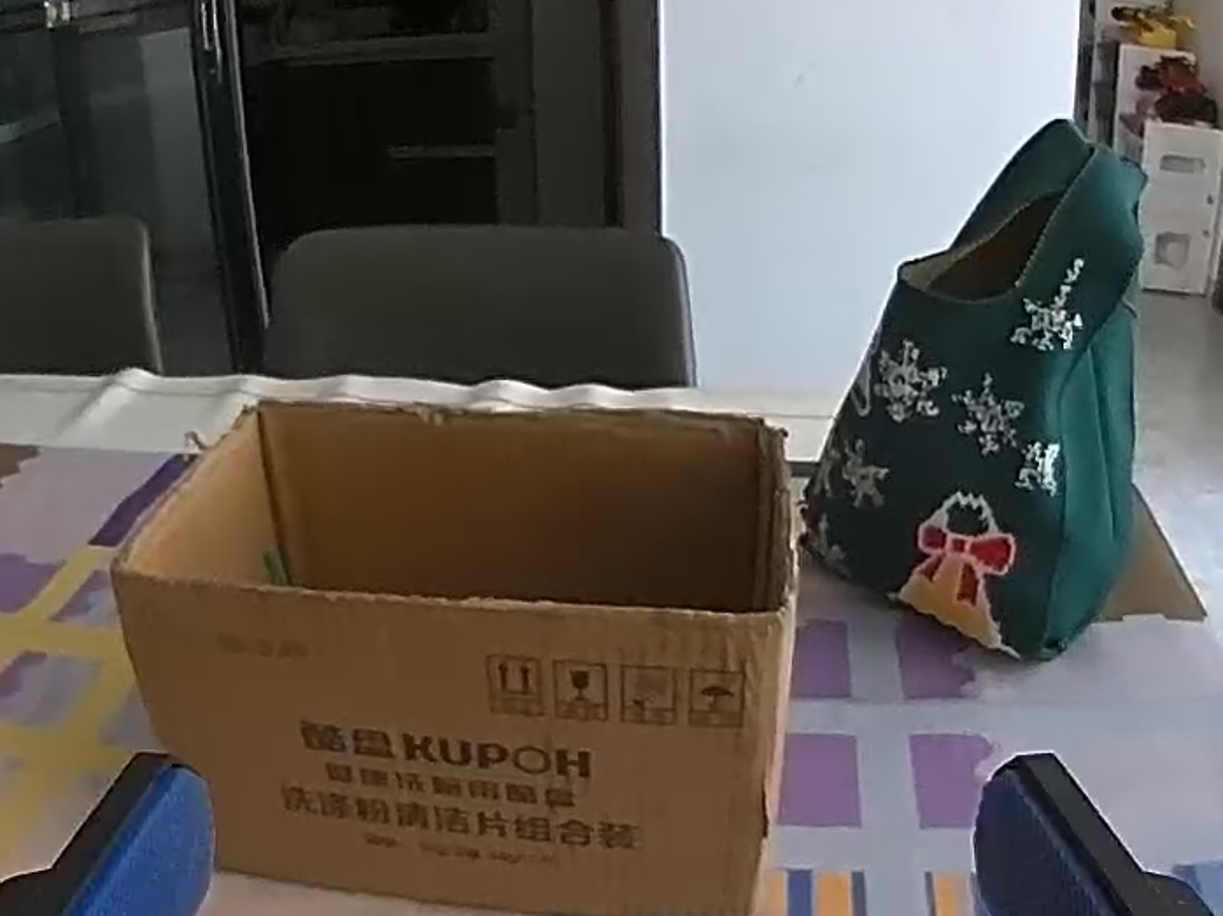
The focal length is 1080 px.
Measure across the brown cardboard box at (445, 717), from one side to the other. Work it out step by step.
Real span ≈ 20.2 cm
Edge pixels: (433, 899), (466, 409)
Apparent span = √((466 - 433)² + (899 - 409)²) = 491 px
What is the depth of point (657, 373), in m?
0.870
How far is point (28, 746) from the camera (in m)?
0.474
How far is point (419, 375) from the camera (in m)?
0.897
